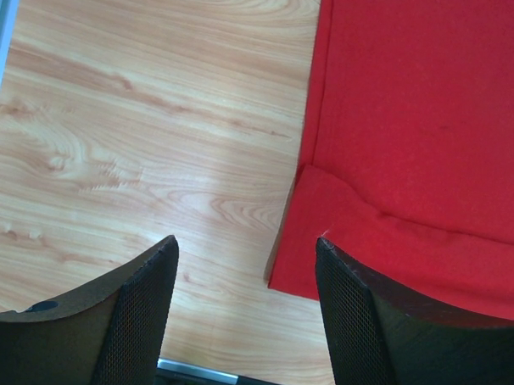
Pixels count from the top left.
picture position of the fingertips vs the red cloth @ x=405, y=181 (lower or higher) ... Lower
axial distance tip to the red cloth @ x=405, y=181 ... 15.4 centimetres
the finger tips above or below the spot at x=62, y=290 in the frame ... Above
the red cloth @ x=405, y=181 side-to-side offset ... Right: 16.2 centimetres
